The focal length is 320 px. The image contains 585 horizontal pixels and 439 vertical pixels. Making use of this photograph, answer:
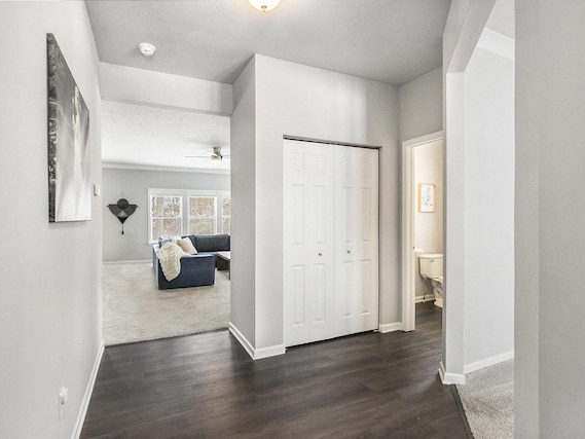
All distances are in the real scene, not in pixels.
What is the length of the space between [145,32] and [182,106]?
86 centimetres

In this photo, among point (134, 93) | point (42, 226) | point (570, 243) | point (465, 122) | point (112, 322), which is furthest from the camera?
point (112, 322)

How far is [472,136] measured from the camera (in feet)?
8.43

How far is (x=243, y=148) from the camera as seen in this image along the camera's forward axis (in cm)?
323

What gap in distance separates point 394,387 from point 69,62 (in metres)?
3.00

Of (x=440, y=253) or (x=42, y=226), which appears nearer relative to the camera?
(x=42, y=226)

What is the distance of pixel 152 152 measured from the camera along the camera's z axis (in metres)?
7.01

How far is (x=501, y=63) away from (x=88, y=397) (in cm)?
409

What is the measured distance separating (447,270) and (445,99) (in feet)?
4.32

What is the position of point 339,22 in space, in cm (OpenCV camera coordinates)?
(36, -152, 246)

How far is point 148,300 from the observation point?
478 cm

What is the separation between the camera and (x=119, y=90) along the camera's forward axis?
3.05 metres

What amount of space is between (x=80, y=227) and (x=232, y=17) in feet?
6.05

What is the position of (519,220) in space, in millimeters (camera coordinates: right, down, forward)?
(790, 4, 1134)

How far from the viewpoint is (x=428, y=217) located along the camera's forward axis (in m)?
4.92

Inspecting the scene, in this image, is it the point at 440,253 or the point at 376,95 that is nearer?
the point at 376,95

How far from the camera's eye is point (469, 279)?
8.48ft

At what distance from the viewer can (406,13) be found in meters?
2.38

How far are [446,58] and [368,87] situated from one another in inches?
46.3

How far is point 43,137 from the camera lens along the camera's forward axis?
4.04 ft

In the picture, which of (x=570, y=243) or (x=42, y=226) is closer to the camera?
(x=570, y=243)

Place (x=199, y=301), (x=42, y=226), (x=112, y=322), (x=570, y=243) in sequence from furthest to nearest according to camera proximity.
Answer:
(x=199, y=301)
(x=112, y=322)
(x=42, y=226)
(x=570, y=243)

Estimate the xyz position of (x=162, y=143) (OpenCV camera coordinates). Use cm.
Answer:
(-256, -150, 616)
